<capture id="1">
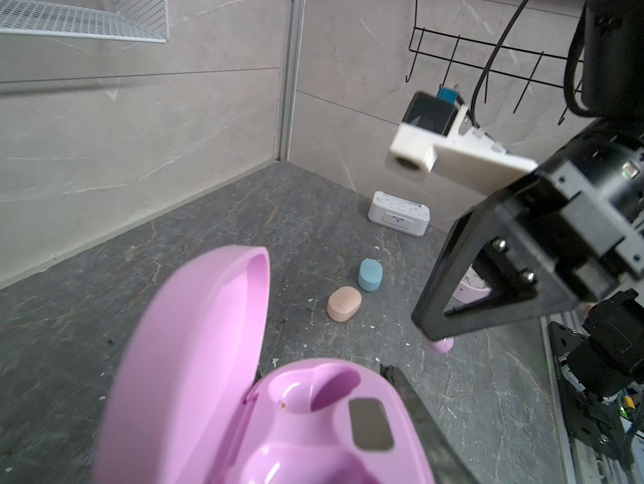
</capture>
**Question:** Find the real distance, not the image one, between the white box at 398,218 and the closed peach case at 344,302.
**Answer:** 294 mm

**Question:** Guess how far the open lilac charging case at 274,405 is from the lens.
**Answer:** 70 mm

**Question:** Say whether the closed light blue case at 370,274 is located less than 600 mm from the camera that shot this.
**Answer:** Yep

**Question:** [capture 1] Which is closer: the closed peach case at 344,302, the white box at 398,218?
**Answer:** The closed peach case

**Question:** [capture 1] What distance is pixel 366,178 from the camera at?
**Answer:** 812 mm

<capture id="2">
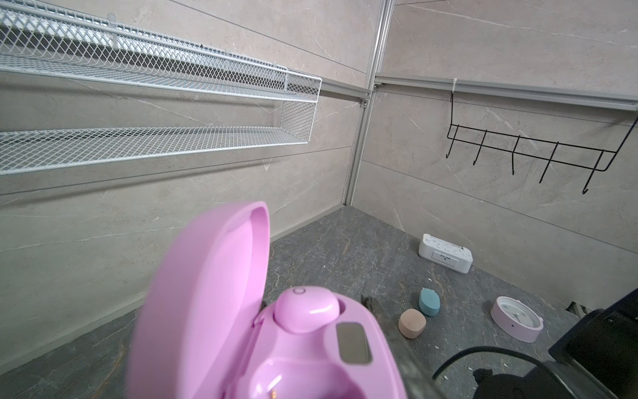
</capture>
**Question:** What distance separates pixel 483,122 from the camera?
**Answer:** 670 mm

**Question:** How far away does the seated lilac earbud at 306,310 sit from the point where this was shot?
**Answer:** 69 mm

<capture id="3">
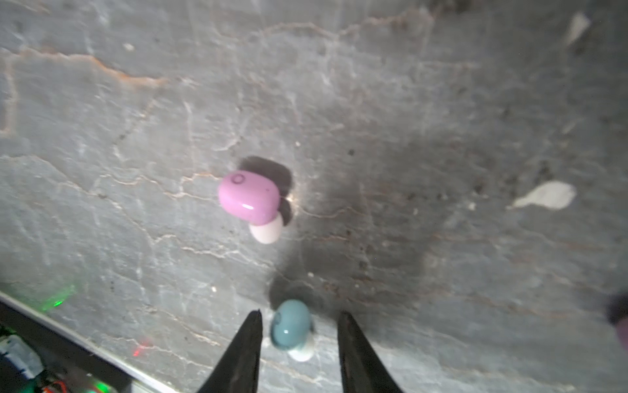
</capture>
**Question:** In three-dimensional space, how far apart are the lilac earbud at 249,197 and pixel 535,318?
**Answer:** 104 mm

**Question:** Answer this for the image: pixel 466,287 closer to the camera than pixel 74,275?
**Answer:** Yep

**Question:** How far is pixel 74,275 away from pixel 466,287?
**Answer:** 209 mm

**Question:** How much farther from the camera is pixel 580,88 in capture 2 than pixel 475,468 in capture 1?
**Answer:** 226 mm

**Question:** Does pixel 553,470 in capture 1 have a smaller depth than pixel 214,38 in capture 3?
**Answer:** Nope

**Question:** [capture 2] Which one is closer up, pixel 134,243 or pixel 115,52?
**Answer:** Pixel 115,52

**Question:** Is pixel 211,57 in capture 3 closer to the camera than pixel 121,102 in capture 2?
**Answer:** Yep

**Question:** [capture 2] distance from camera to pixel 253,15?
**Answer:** 436 mm

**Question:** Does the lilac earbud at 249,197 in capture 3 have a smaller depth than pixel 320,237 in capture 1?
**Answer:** Yep

